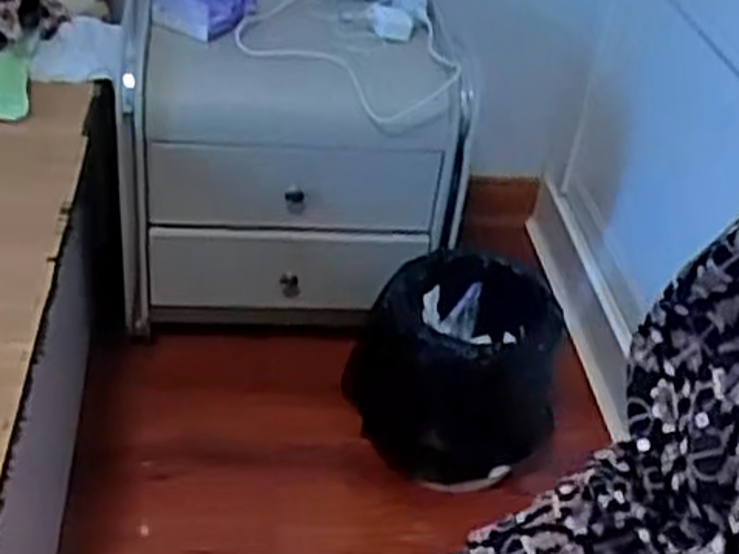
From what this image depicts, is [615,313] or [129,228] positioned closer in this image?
[129,228]

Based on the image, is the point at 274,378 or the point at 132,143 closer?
the point at 132,143

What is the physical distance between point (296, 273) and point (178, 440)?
0.976 feet

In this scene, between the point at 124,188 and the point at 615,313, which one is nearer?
the point at 124,188

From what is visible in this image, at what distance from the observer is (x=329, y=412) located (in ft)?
4.85

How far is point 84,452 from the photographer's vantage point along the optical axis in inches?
55.30

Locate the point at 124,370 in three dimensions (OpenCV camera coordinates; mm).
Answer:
(-369, 141, 1510)

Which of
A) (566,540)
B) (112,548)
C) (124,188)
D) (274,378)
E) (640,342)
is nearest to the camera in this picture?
(640,342)

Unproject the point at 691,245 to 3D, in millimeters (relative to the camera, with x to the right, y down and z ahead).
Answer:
(545, -53, 1772)

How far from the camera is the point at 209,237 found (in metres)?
1.47

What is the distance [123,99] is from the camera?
54.48 inches

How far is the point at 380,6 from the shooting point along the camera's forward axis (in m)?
1.62

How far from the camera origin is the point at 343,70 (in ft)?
4.85

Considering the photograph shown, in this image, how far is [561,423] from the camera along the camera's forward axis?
1444mm

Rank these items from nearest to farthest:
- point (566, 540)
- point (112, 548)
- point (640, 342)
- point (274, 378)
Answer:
point (640, 342) → point (566, 540) → point (112, 548) → point (274, 378)

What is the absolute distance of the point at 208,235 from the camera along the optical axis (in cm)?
147.4

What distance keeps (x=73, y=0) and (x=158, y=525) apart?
0.86 m

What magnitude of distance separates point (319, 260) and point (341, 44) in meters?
0.33

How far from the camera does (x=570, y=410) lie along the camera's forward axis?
1.45 meters

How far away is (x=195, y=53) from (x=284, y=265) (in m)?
0.33

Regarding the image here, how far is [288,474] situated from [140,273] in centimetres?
36.7

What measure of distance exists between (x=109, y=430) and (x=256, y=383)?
232mm

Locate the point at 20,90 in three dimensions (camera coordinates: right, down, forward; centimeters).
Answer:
(-46.9, -25.2, 134.6)
